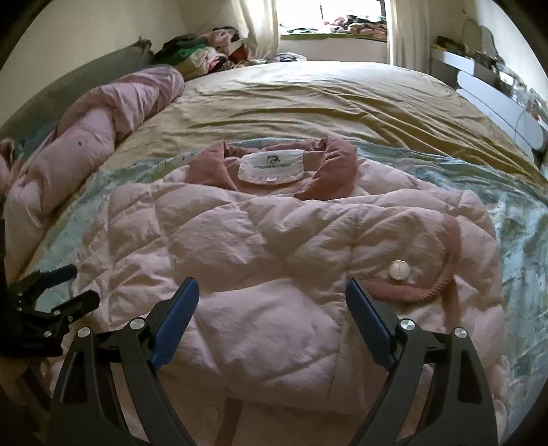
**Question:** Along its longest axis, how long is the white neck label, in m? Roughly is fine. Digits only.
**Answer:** 0.09

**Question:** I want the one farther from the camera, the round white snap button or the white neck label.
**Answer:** white neck label

